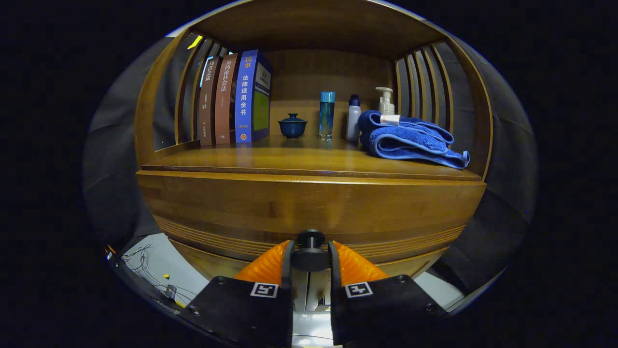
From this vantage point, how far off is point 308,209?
13.3 cm
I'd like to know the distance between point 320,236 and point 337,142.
24.7 cm
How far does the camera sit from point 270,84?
36.9 cm
